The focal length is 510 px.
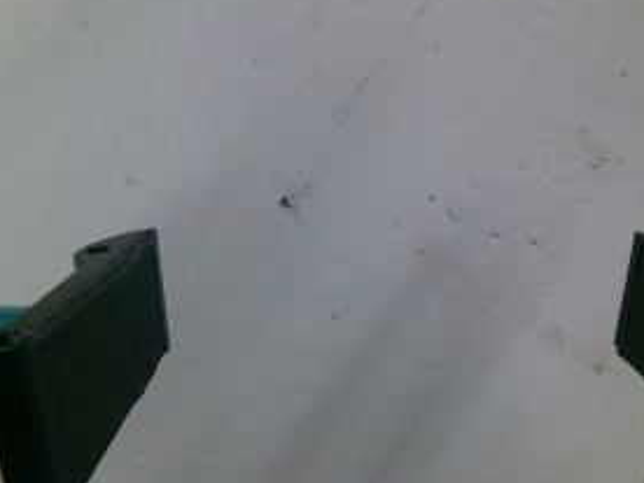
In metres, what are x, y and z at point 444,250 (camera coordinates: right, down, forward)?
(0.043, 0.003, 0.177)

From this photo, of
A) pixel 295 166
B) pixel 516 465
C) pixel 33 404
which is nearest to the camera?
pixel 33 404

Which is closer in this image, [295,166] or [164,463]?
[164,463]

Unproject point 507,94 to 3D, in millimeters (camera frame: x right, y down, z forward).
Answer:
(71, -57, 190)

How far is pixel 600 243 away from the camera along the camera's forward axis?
177 mm

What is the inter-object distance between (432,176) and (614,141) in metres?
0.072

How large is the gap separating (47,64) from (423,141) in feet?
0.483

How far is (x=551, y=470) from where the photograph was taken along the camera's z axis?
160 mm

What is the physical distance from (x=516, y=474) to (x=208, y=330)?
0.360 feet

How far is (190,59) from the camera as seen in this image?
7.71 inches

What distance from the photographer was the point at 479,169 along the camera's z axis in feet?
0.603

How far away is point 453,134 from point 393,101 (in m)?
0.026

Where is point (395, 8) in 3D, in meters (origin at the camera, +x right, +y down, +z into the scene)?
(0.030, -0.094, 0.200)

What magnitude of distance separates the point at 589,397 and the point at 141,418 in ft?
0.480

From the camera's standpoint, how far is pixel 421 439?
0.163m

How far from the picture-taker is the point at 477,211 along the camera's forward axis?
0.180 m

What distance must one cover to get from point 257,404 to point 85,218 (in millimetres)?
89

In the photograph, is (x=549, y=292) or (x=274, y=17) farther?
(x=274, y=17)

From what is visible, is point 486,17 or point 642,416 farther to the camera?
point 486,17

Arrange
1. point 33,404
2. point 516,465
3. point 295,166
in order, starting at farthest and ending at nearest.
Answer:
1. point 295,166
2. point 516,465
3. point 33,404

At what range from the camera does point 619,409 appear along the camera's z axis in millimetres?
164

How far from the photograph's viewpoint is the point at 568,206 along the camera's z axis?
180 mm

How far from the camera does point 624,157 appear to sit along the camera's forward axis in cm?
18.4
